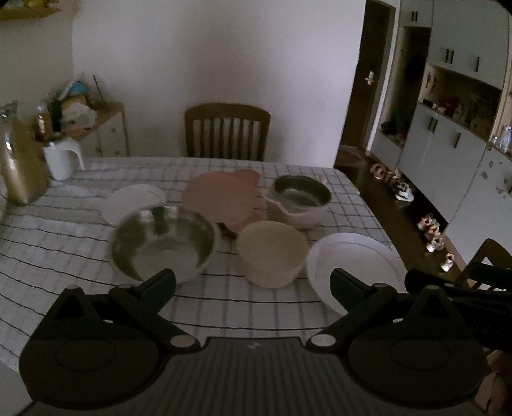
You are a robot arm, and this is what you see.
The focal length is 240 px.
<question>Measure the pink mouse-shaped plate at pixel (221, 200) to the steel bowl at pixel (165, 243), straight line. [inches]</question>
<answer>6.3 in</answer>
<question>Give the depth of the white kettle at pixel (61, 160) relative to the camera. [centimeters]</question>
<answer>Depth: 52.5 cm.</answer>
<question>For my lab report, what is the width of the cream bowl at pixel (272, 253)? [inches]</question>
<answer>It measures about 4.3 in.</answer>
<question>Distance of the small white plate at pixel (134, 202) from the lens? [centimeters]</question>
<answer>It's roughly 51.8 cm from the lens.</answer>
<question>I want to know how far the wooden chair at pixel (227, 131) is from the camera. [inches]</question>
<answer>I'd estimate 51.6 in.</answer>
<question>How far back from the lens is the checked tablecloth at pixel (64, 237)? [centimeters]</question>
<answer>The checked tablecloth at pixel (64, 237) sits about 40.1 cm away.</answer>
